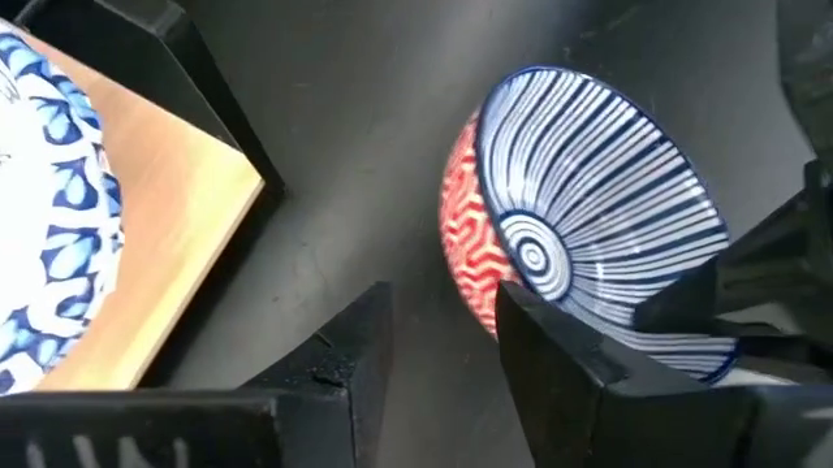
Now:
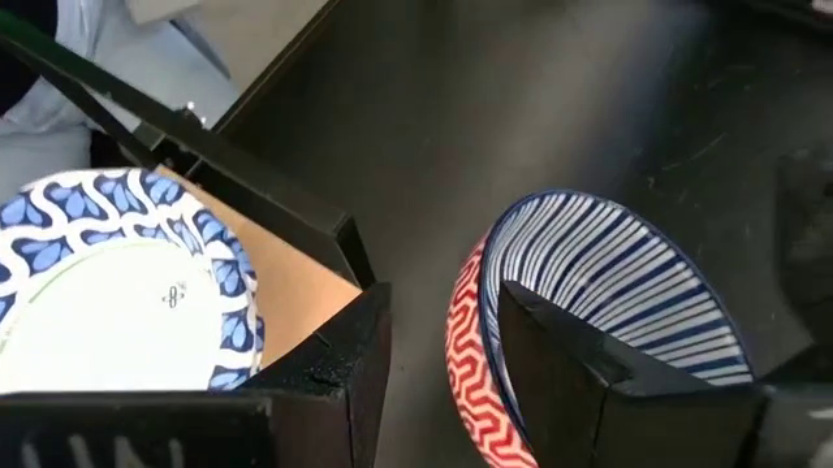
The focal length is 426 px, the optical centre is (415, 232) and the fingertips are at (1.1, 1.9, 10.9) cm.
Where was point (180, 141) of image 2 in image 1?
out of view
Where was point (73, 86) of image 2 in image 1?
out of view
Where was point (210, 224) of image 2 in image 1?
[18, 52]
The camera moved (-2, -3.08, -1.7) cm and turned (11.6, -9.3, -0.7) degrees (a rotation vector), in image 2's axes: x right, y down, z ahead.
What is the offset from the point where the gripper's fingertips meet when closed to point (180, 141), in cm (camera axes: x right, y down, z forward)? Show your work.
Match in image 1: out of view, so can't triangulate
Depth ≈ 16.4 cm
Right of the camera ≈ -9.2 cm
Down from the camera ≈ -3.5 cm
Offset = (right, down, depth) - fingertips = (-9.2, -3.5, 16.4) - (1.1, 1.9, 10.9) = (-10.3, -5.4, 5.5) cm
Between the fingers? no
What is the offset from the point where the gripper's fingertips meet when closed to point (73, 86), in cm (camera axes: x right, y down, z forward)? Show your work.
Match in image 1: out of view, so can't triangulate
Depth ≈ 23.4 cm
Right of the camera ≈ -19.1 cm
Down from the camera ≈ -8.1 cm
Offset = (right, down, depth) - fingertips = (-19.1, -8.1, 23.4) - (1.1, 1.9, 10.9) = (-20.2, -10.0, 12.5) cm
Between the fingers? no
